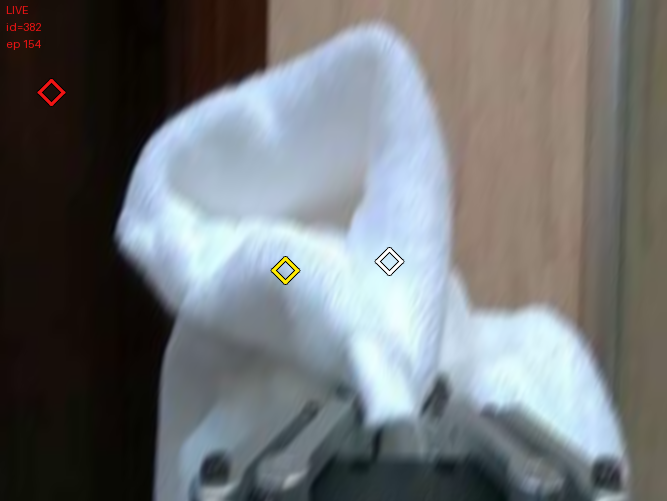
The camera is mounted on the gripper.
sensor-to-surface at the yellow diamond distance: 20.3 centimeters.
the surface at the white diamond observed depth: 19.8 centimeters.
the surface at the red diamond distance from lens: 49.0 centimeters.
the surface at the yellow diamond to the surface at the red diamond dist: 37.4 centimeters.
